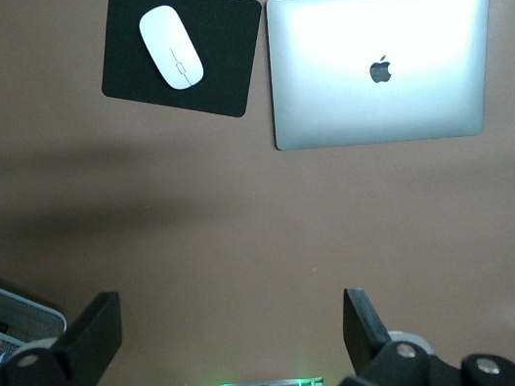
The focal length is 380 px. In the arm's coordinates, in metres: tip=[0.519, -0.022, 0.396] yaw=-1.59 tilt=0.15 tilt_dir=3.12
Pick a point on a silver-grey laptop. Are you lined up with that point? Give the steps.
Silver-grey laptop: at (377, 65)
Where the gripper would land: (250, 133)
Error right in the image ≈ 0.179 m
Error up in the image ≈ 0.092 m
Image right, in the arm's axes = (cos(yaw), sin(yaw)) = (cos(-1.59), sin(-1.59)) = (-0.019, -1.000)
Image up, in the arm's axes = (-sin(yaw), cos(yaw)) = (1.000, -0.019)
Move = error right · image right + error up · image up = 0.179 · (-0.019, -1.000) + 0.092 · (1.000, -0.019) = (0.089, -0.181) m
Target = tip + move = (0.519, -0.022) + (0.089, -0.181) = (0.608, -0.203) m
Distance to move = √(0.089² + (-0.181)²) = 0.202 m
Lined up (within 0.02 m)? 0.202 ≥ 0.02, so no
